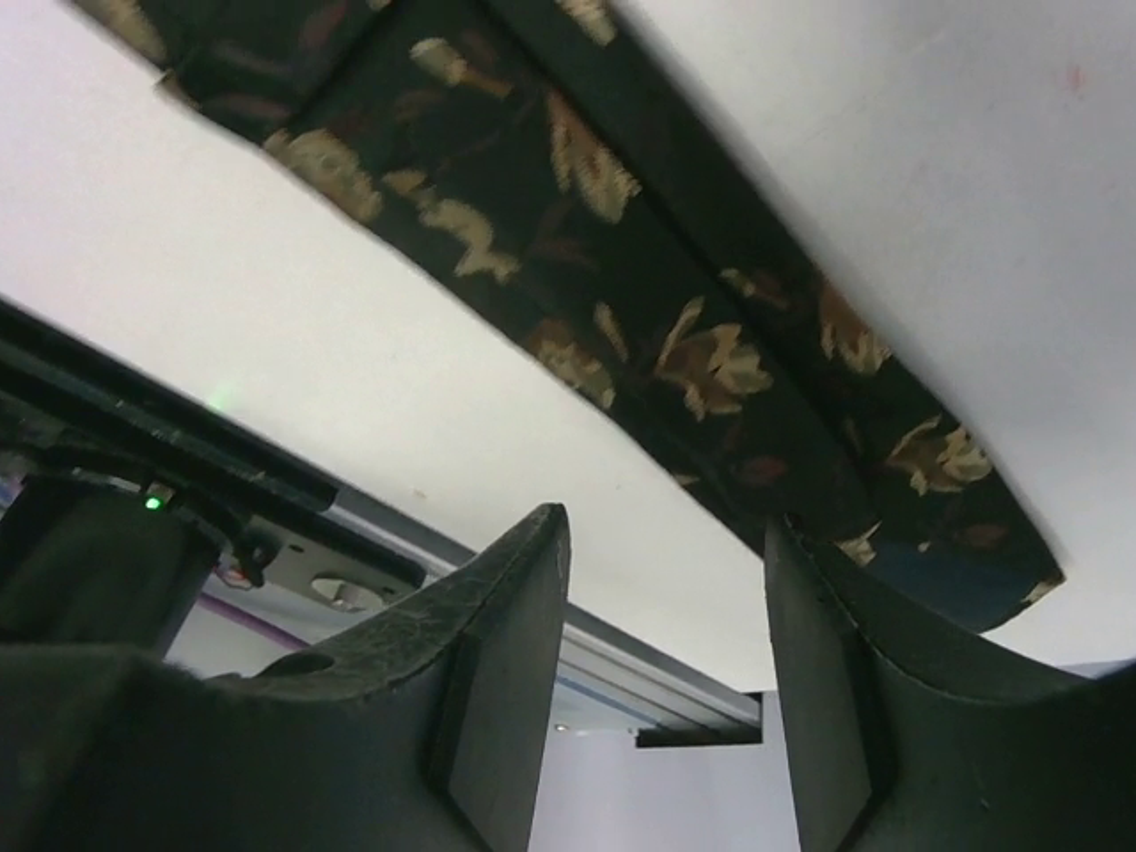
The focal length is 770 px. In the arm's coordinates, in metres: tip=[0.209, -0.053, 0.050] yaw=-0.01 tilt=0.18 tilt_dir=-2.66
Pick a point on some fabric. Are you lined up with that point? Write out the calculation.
Fabric: at (483, 123)
Where the gripper would land: (688, 391)
Gap right in the picture: about -0.035 m
Gap up in the picture: about 0.060 m
Picture right, in the arm's axes = (cos(yaw), sin(yaw)) = (cos(-0.01), sin(-0.01)) = (1.000, -0.010)
Picture up, in the arm's axes = (-sin(yaw), cos(yaw)) = (0.010, 1.000)
Move = gap right * picture right + gap up * picture up = -0.035 * (1.000, -0.010) + 0.060 * (0.010, 1.000) = (-0.034, 0.060) m
New position = tip + move = (0.209, -0.053) + (-0.034, 0.060) = (0.175, 0.007) m
Distance to move = sqrt((-0.034)^2 + 0.060^2) = 0.069 m
Lined up (within 0.02 m)? 0.069 >= 0.02, so no
